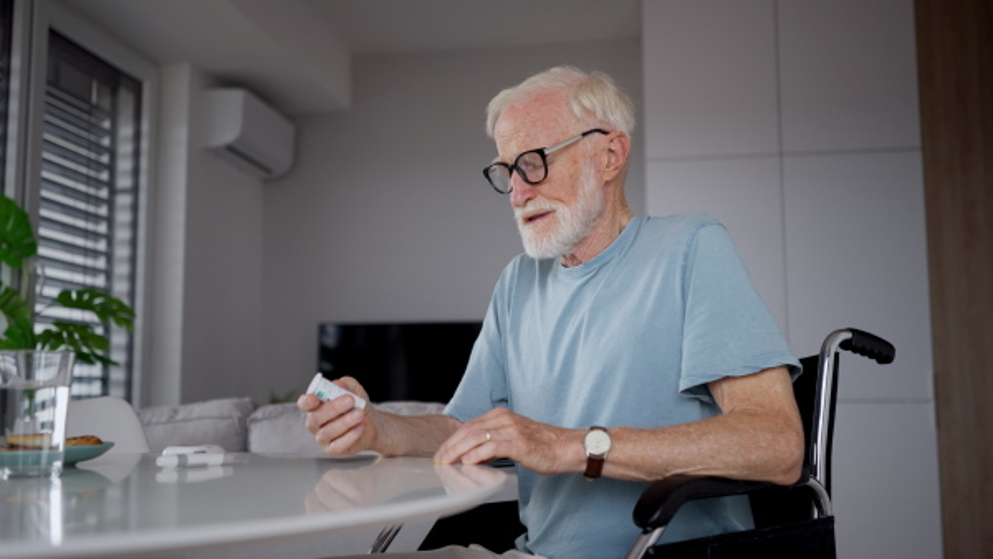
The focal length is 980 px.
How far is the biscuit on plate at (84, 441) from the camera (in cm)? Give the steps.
Opposite edges: (65, 442), (102, 440)
Real span ≈ 4.7 cm
Apparent span = √((102 - 65)² + (442 - 440)²) = 37 px
Depth = focal length · real span / apparent span = 980 · 4.7 / 37 = 124.5 cm
